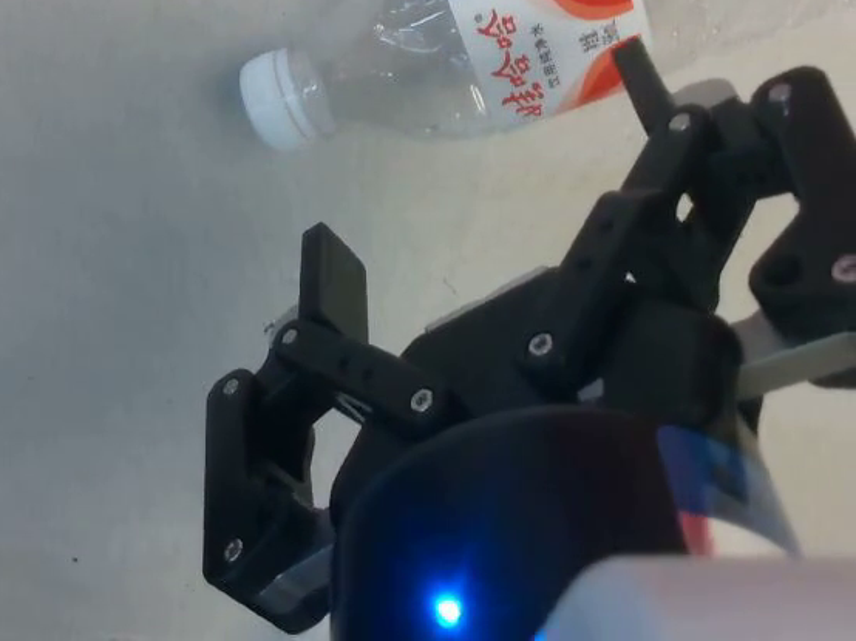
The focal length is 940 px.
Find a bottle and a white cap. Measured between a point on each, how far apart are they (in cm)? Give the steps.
Bottle: at (482, 22), depth ≈ 26.2 cm
White cap: at (271, 93), depth ≈ 29.3 cm
Difference across the image ≈ 6.3 cm
Depth difference = 29.3 - 26.2 = 3.1 cm
Total distance = √(difference across the image² + depth difference²) = √(6.3² + 3.1²) = 7.0 cm
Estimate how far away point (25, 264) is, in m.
0.388
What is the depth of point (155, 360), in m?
0.425
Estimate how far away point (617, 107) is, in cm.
34.5
